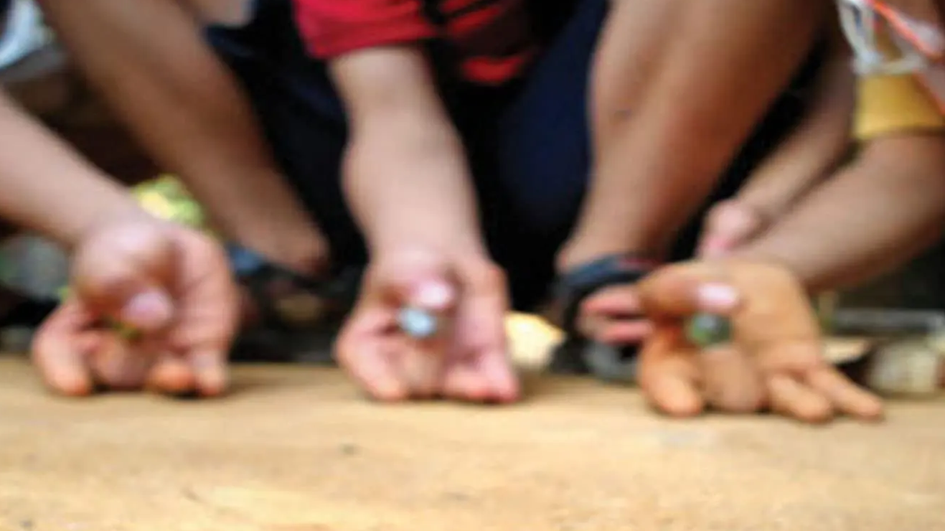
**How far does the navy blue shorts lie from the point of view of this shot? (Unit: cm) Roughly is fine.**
118 cm

